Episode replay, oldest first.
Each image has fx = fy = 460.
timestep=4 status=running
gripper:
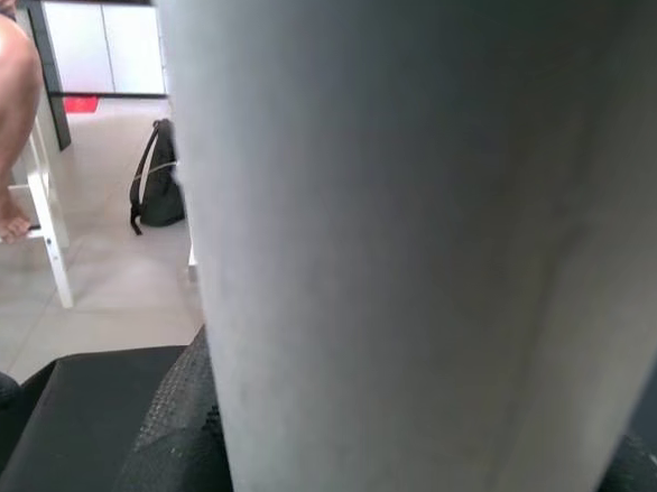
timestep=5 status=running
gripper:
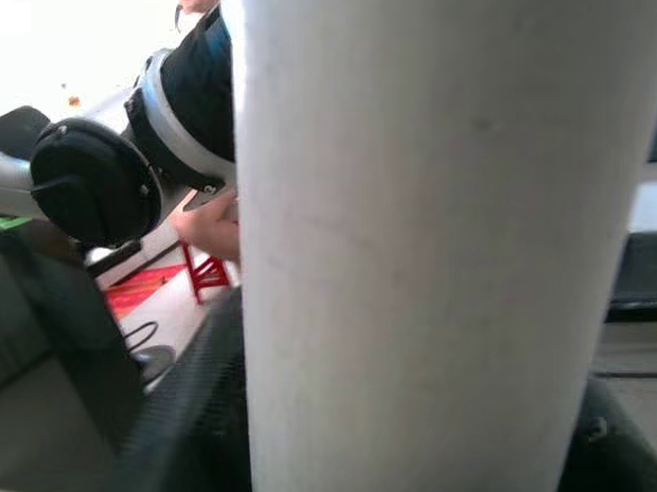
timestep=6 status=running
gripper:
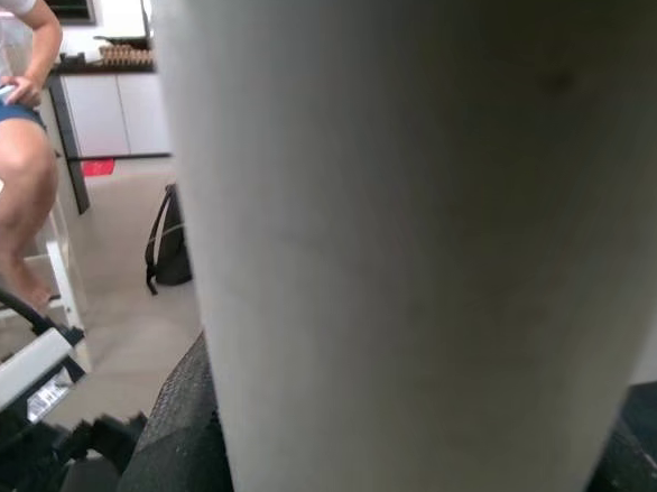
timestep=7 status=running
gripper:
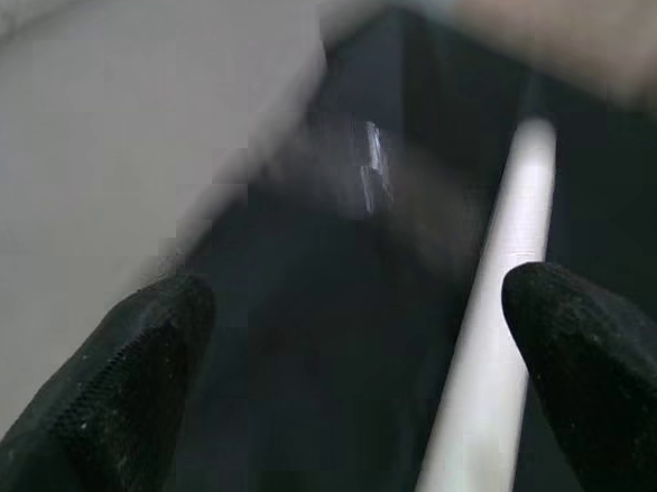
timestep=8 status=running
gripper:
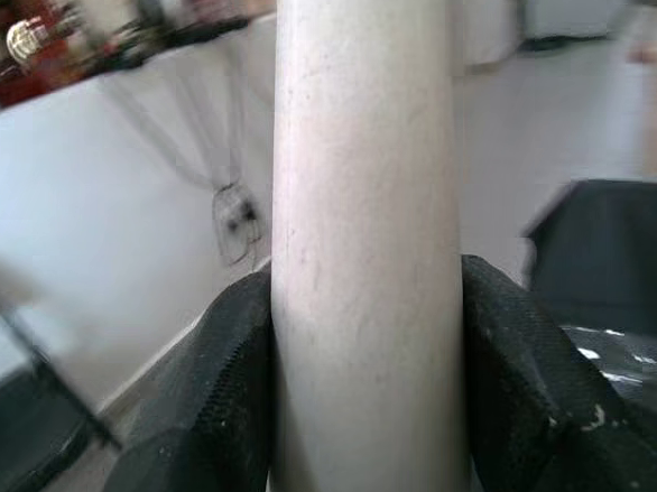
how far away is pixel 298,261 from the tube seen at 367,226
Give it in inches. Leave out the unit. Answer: 0.5
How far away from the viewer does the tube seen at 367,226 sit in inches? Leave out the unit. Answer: 2.7
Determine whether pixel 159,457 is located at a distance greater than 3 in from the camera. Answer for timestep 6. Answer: No.
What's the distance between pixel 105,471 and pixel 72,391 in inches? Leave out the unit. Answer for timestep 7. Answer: 0.5
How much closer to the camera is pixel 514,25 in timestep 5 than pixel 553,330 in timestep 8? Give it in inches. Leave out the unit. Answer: 1.0
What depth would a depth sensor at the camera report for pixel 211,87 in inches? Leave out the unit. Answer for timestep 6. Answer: 1.8
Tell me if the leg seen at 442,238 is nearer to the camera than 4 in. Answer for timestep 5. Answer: Yes.
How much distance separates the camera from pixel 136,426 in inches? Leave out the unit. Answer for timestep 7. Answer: 2.6
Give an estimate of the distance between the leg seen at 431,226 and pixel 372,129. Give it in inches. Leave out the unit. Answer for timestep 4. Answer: 0.5
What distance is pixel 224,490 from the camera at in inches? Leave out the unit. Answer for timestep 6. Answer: 2.5
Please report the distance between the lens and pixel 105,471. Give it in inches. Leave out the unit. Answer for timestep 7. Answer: 2.4
